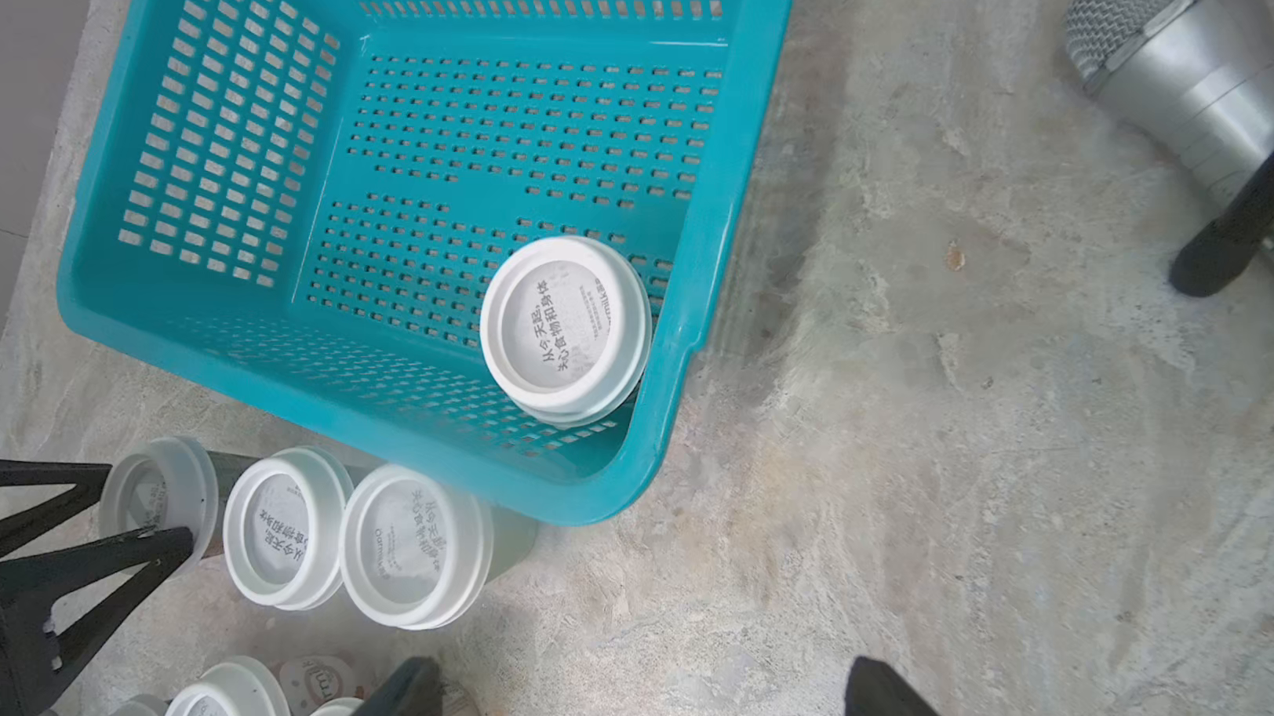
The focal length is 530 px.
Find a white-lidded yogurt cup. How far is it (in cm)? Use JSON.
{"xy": [568, 328], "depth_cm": 21.8}
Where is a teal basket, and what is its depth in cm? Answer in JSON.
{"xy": [422, 76], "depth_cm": 35.4}
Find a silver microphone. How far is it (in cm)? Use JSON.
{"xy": [1175, 50], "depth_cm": 18.6}
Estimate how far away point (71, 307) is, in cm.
27.8
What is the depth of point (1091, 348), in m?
0.22
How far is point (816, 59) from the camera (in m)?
0.27
